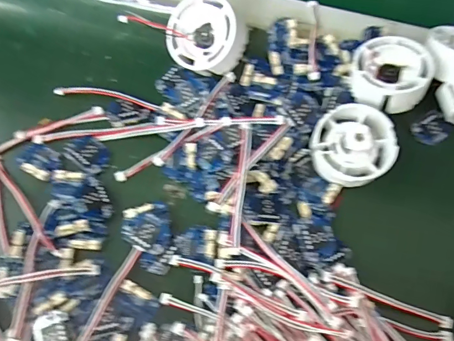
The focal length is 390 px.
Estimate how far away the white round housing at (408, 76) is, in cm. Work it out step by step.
Edge pixels: (349, 75), (434, 75)
True size ≈ 6.1 cm
Size in the image = 434 − 349 = 85 px
Distance from the camera = focal length × true size ÷ size in the image = 390 × 6.1 ÷ 85 = 28.0 cm
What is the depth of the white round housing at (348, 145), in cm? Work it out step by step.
Edge pixels: (309, 146), (399, 147)
True size ≈ 6.2 cm
Size in the image = √((399 − 309)² + (147 − 146)²) = 90 px
Distance from the camera = focal length × true size ÷ size in the image = 390 × 6.2 ÷ 90 = 26.9 cm
